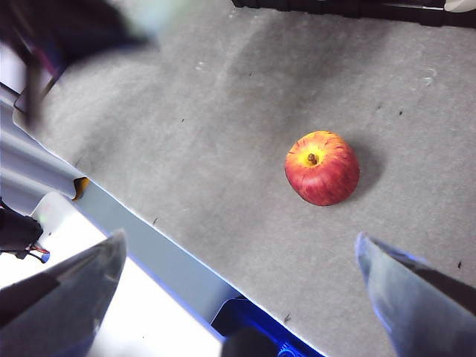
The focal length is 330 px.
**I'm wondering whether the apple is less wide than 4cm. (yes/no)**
no

